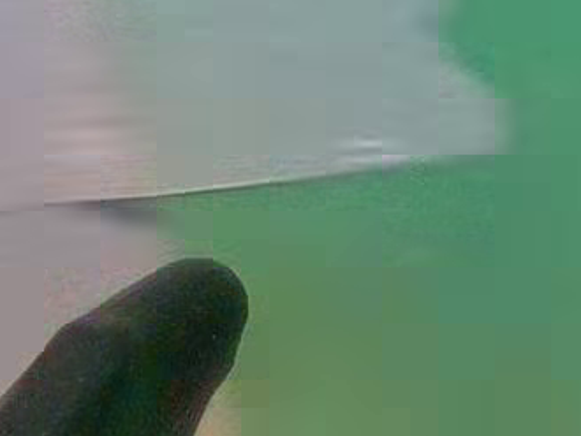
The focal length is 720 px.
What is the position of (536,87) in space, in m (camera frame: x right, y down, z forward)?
(0.047, -0.025, 0.134)

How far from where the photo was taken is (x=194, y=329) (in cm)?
8.9

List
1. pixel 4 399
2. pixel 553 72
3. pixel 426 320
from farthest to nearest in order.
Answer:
pixel 426 320 > pixel 553 72 > pixel 4 399

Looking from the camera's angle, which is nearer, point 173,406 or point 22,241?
point 173,406

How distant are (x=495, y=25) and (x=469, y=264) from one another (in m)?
0.049

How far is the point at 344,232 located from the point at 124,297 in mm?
69

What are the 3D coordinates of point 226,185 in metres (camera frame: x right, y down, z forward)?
(-0.013, -0.006, 0.152)

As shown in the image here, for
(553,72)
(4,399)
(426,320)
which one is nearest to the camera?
(4,399)

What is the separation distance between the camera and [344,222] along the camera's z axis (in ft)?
0.486

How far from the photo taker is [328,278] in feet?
0.503

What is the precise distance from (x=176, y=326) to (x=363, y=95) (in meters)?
0.072

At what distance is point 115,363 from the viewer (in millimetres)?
73

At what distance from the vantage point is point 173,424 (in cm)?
8.2

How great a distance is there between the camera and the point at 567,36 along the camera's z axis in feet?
0.425

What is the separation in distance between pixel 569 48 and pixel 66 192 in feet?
0.358

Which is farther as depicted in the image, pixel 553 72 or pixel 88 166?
pixel 88 166

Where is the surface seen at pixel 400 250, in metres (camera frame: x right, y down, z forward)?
(0.023, 0.007, 0.149)

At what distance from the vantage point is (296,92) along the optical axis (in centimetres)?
14.3

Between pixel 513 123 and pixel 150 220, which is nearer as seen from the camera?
pixel 513 123

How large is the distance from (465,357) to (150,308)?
0.095 m

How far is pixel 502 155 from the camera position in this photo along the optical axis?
0.455 feet

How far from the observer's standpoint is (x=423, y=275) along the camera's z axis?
15.0 centimetres

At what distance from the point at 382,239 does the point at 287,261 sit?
2.1 cm
